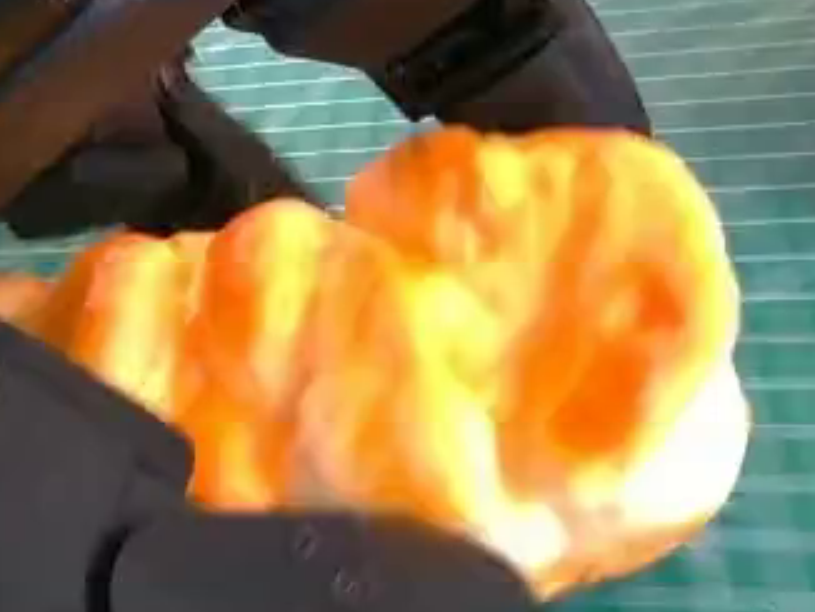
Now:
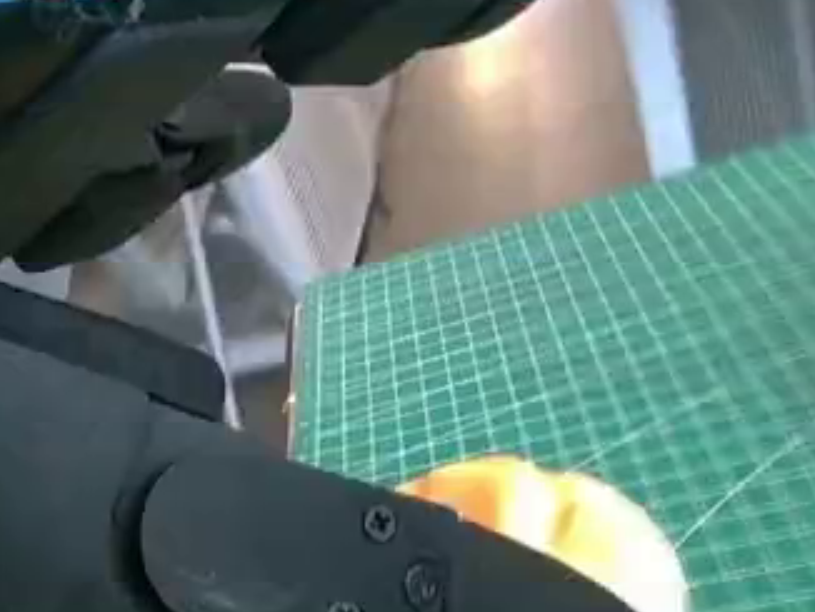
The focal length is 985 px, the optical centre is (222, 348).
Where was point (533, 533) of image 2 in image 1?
out of view
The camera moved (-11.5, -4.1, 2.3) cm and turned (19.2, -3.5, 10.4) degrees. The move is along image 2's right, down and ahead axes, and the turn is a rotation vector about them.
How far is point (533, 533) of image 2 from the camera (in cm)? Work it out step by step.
Same point in image 1: out of view, so can't triangulate
Depth by eye: about 21.1 cm
